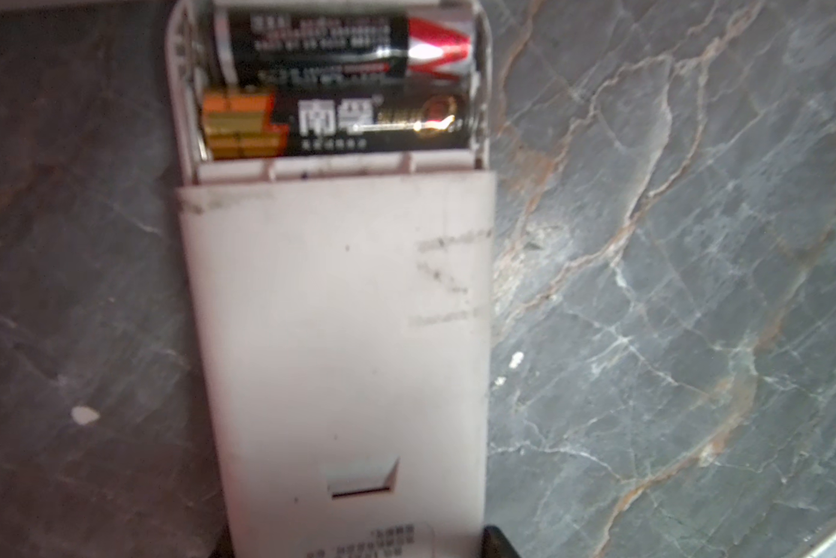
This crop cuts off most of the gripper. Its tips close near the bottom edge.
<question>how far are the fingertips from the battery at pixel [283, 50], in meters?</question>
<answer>roughly 0.096 m</answer>
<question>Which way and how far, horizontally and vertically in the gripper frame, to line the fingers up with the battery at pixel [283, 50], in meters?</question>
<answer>0.011 m left, 0.095 m up</answer>
